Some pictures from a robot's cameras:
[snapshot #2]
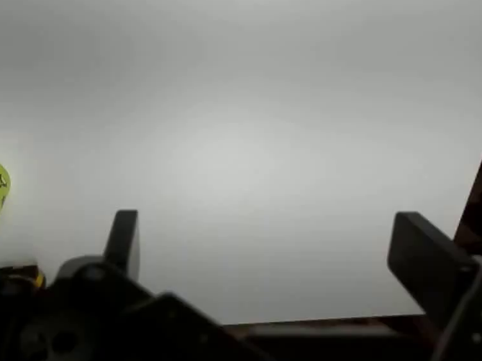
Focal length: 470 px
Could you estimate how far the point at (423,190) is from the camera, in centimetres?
About 80.2 cm
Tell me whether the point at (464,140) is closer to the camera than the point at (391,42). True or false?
False
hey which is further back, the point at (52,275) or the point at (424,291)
The point at (52,275)
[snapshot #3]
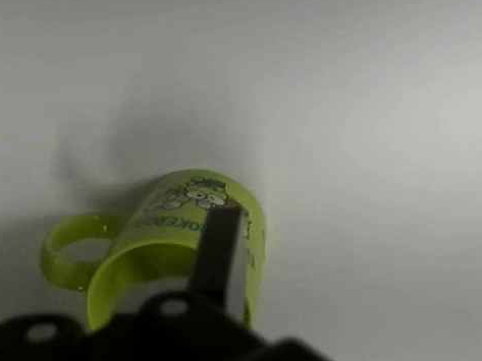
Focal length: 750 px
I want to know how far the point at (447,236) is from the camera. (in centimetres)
About 45.6 cm
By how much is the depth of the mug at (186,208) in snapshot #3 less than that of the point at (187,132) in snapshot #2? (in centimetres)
26.8 cm
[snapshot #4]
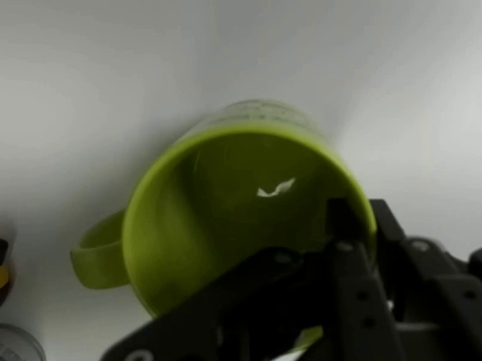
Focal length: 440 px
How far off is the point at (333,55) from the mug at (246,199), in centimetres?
About 9.4 cm
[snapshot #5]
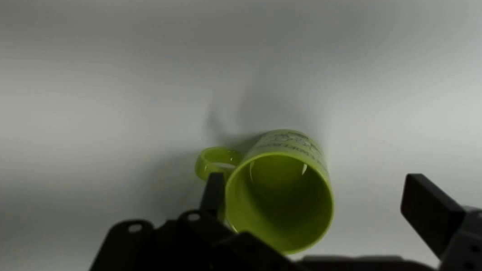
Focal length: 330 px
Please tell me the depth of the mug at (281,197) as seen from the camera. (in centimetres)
About 33.3 cm
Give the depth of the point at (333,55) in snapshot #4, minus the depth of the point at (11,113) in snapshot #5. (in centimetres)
-15.1 cm
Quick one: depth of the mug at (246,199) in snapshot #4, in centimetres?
About 24.2 cm
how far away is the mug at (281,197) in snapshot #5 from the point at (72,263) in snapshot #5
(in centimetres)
About 28.8 cm
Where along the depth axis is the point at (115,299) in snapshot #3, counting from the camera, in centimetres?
About 42.4 cm
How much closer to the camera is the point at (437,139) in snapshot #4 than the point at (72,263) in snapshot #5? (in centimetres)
17.6 cm
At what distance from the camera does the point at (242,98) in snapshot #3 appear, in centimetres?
About 43.9 cm
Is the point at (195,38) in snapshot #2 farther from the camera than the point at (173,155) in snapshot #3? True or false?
True
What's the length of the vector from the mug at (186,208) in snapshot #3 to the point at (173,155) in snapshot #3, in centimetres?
About 6.3 cm
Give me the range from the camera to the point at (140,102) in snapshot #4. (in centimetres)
About 26.5 cm
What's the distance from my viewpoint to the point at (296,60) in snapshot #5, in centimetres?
About 31.9 cm
